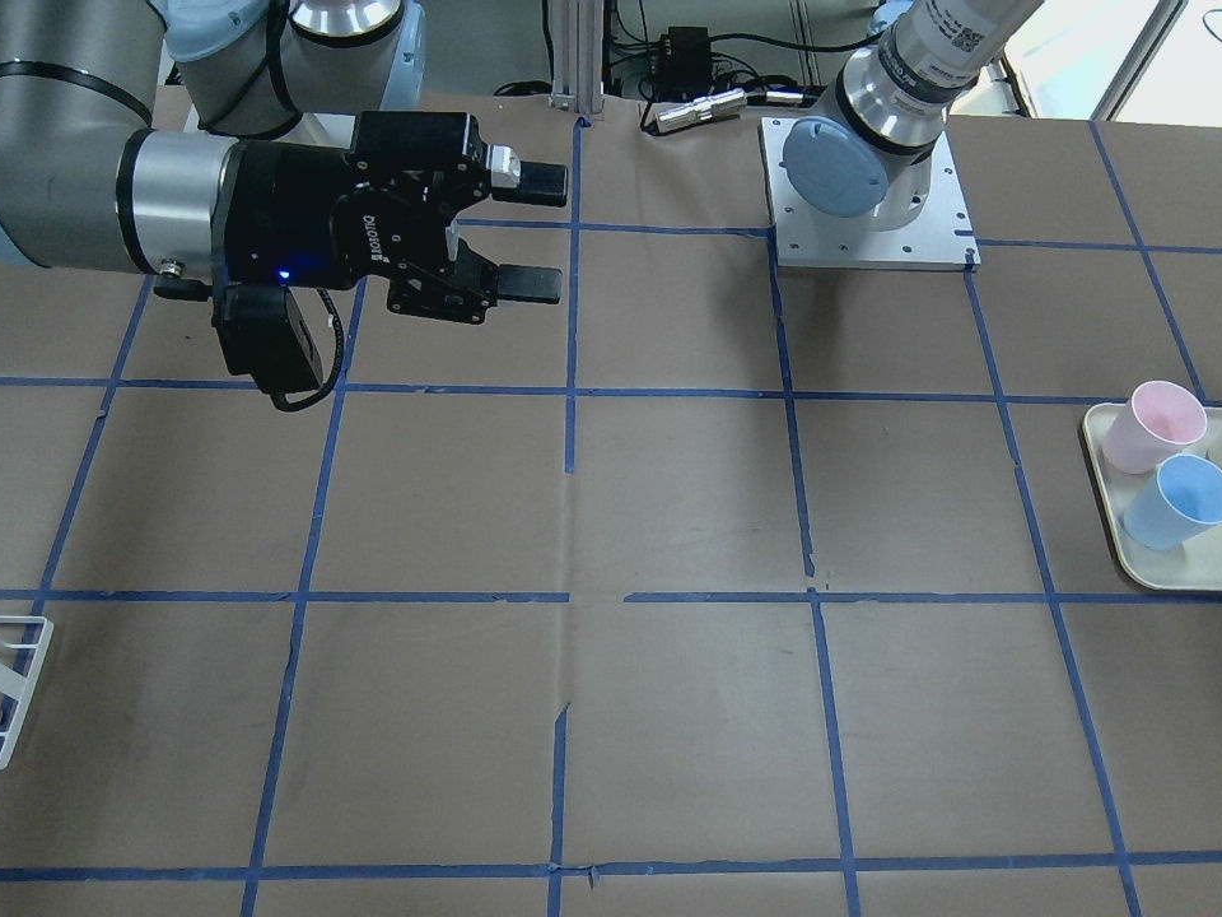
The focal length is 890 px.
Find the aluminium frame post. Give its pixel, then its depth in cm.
(575, 26), 109.2 cm
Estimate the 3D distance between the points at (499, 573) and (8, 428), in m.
0.535
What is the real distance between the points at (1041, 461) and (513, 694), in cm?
60.2
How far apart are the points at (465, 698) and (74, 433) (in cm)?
50.2
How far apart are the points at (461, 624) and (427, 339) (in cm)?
34.1
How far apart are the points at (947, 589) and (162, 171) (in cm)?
74.1
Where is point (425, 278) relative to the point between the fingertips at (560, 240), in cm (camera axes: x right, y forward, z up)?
-7.8, 0.8, -2.0
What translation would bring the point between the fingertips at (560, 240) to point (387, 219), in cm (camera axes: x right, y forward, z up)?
-8.8, -3.1, 0.3
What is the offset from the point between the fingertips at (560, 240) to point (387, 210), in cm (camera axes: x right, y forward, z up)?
-8.6, -3.9, 0.5
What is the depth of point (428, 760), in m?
0.770
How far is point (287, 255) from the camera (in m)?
0.461
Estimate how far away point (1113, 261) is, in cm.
109.9
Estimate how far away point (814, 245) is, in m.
1.082
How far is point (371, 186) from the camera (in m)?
0.449
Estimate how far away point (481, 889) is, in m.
0.720
